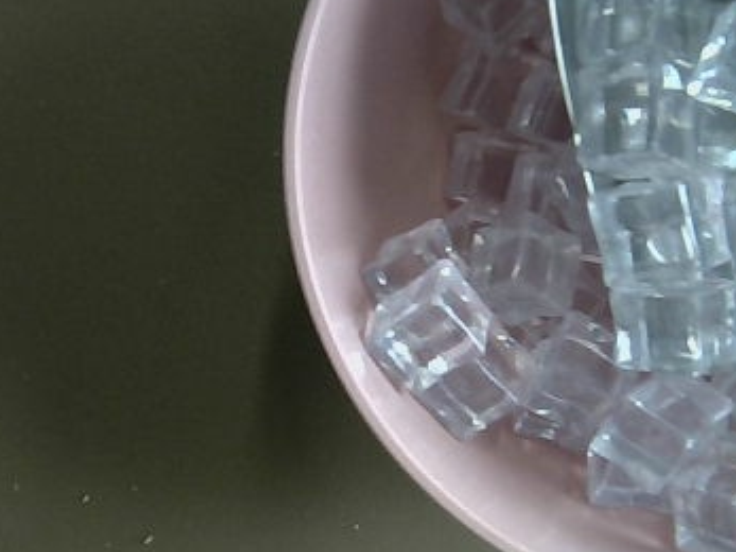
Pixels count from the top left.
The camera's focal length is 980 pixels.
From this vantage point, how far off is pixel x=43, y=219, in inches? 12.4 inches.
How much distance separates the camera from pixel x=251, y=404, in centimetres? 31.4 centimetres.
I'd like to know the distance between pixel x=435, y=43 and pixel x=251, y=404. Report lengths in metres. 0.125 metres.
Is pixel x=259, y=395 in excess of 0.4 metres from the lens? Nope.
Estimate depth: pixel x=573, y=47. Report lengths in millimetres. 228 millimetres.
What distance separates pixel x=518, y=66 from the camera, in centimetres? 27.4 centimetres.
